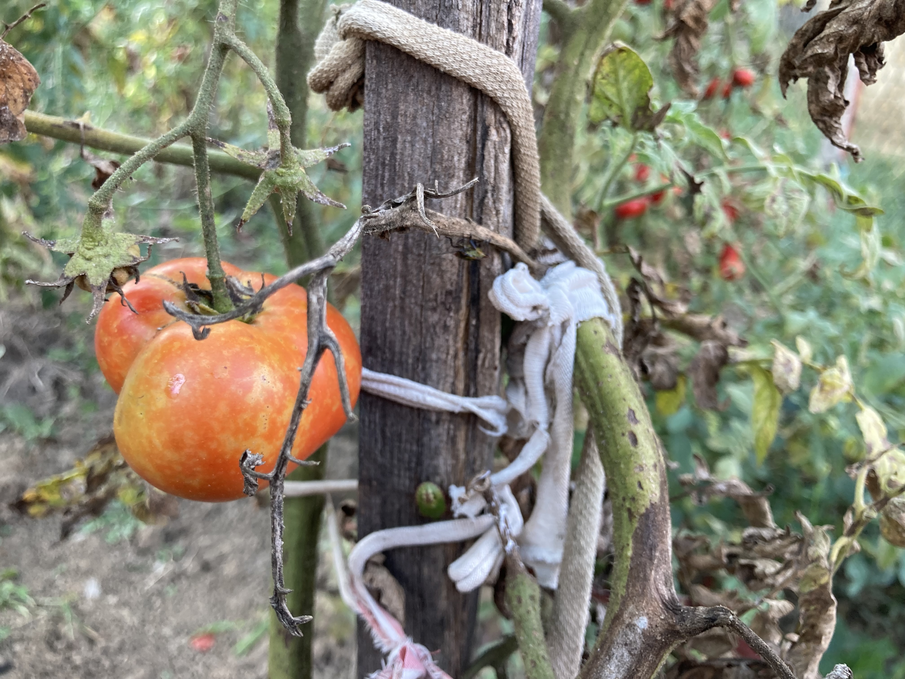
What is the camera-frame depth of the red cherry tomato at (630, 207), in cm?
51.5
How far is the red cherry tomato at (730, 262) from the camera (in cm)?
51.1
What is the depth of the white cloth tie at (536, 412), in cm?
21.1
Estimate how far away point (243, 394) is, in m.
0.161
